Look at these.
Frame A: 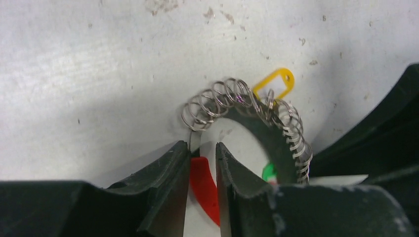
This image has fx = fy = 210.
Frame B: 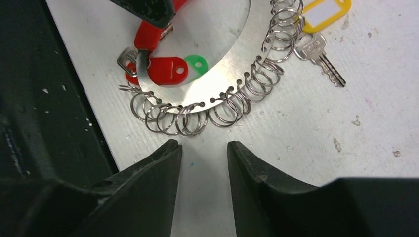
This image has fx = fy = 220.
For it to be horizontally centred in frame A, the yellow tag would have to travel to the left.
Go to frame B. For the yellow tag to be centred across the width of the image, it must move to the left.
